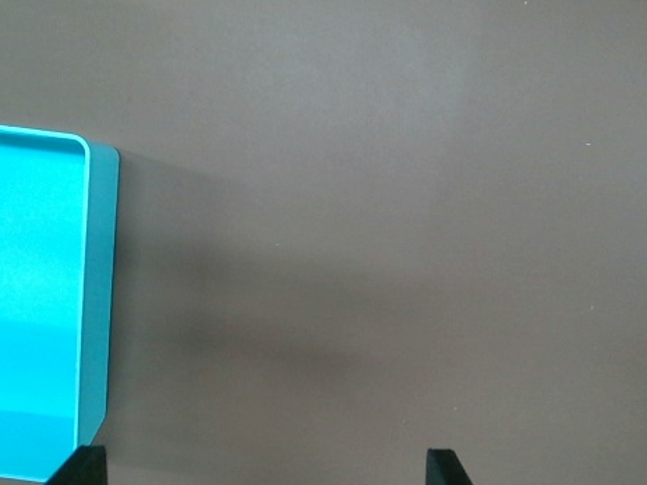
the spot at pixel (176, 282) depth (millimeters): 562
the spot at pixel (480, 370) camera distance (millimeters): 590
depth of the spot at pixel (267, 468) (millimeters): 602
camera-to-spot at pixel (498, 216) distance (millimeters): 562
the spot at pixel (431, 198) to the spot at pixel (615, 43) dist (millimeters): 229
depth of the spot at pixel (615, 43) (millimeters): 536
